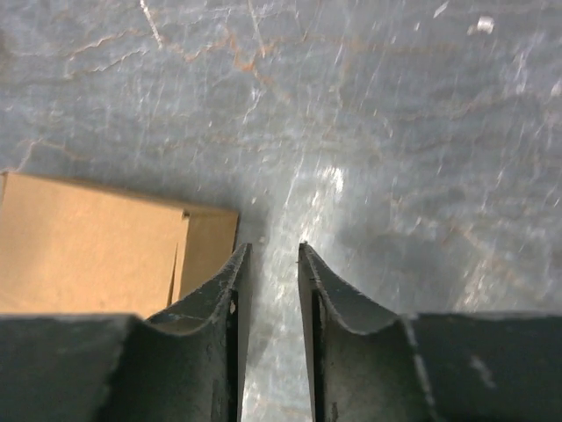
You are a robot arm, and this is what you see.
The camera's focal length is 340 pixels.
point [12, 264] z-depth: 24 centimetres.
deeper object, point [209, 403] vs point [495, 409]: Point [209, 403].
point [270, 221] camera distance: 22 centimetres.
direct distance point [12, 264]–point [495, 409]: 30 centimetres.
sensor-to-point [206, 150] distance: 24 centimetres.
